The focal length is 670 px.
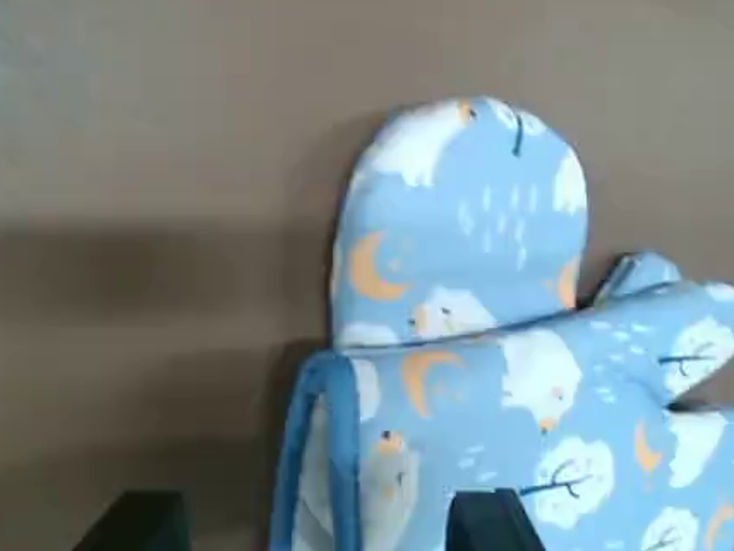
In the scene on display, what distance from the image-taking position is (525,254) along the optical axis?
0.253 meters

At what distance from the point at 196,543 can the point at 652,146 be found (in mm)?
251

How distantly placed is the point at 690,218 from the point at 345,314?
187mm

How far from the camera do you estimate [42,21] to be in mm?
191

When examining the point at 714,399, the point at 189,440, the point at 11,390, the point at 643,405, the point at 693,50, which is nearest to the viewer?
the point at 11,390

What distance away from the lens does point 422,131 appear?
22.4 centimetres

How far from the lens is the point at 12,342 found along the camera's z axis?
0.657ft

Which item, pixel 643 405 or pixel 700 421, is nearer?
pixel 643 405

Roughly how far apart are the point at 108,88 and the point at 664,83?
0.756 feet

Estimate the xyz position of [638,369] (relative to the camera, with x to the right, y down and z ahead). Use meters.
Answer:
(0.108, 0.038, 0.261)

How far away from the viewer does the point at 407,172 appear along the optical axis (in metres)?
0.222

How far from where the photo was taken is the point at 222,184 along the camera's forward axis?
0.722ft

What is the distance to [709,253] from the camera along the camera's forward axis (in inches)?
12.75

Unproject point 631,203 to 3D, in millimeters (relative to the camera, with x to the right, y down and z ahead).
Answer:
(118, -32, 298)

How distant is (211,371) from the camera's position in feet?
0.749

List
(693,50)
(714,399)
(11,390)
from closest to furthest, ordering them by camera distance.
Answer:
(11,390) → (693,50) → (714,399)

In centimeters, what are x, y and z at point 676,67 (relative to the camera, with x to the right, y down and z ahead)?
(13.7, -9.2, 29.6)

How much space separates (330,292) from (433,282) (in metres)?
0.038

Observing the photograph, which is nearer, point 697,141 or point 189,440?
point 189,440

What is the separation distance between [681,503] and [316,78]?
0.798 feet

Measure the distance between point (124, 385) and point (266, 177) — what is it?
0.274ft

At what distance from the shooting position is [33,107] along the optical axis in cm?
19.4
